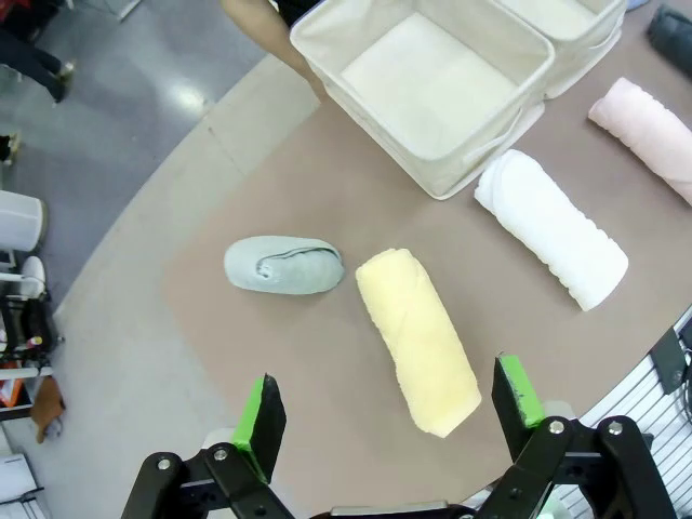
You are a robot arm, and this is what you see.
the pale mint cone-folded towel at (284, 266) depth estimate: 0.398 m
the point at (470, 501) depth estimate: 0.570 m
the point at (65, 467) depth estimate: 1.978 m
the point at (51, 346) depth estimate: 2.006 m
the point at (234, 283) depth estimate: 0.598 m
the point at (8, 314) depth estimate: 1.784 m
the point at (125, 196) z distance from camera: 1.928 m
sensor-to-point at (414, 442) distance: 0.502 m
